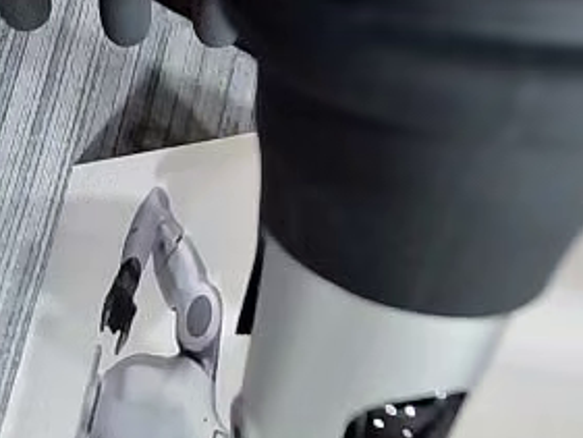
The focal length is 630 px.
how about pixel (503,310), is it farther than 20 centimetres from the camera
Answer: no
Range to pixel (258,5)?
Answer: The camera is 6.4 centimetres from pixel (258,5).
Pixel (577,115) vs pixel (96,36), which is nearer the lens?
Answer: Closer: pixel (577,115)
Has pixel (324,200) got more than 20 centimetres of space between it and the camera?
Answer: no
